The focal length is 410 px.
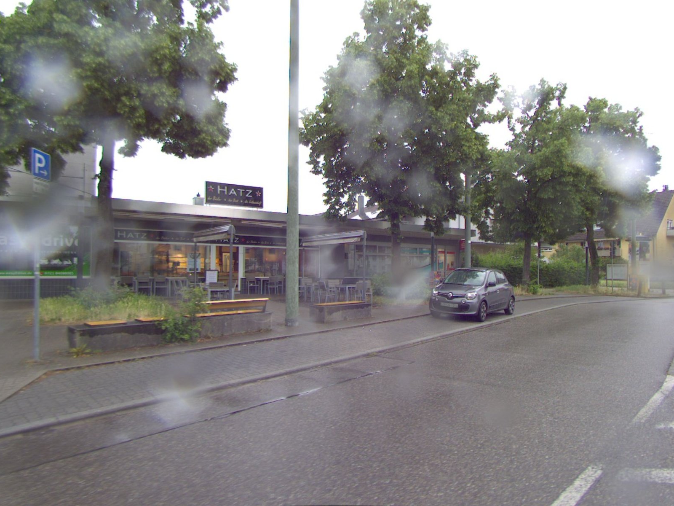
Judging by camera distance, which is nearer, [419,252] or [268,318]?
[268,318]

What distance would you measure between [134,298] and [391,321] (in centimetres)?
808

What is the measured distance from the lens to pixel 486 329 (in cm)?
1018

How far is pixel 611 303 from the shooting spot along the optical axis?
6707 millimetres

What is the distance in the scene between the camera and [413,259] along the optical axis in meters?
27.2

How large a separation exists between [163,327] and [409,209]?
12623 millimetres

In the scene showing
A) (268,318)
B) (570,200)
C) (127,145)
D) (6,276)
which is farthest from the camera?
(570,200)

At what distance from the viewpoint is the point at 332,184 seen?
63.2ft

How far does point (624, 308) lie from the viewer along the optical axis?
21.6 feet

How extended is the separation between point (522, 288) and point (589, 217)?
6.90 meters

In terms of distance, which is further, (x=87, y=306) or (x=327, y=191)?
(x=327, y=191)

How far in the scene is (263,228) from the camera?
70.3ft

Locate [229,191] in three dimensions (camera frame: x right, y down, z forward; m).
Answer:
(-5.03, -2.76, 19.50)

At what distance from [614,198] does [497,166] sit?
349 inches

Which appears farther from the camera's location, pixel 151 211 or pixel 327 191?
pixel 327 191

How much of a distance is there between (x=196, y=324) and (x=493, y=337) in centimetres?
631

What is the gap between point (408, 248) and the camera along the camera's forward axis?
88.2 feet

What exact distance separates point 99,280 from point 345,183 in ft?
38.1

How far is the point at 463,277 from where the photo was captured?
14121 mm

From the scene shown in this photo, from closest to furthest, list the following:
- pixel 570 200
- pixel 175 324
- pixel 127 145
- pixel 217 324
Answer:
pixel 175 324, pixel 217 324, pixel 127 145, pixel 570 200

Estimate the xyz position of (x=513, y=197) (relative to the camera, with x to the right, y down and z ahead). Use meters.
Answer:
(10.15, -3.03, 23.77)

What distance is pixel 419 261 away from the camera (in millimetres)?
27291

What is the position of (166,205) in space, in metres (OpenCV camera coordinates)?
(-7.24, -1.96, 17.67)
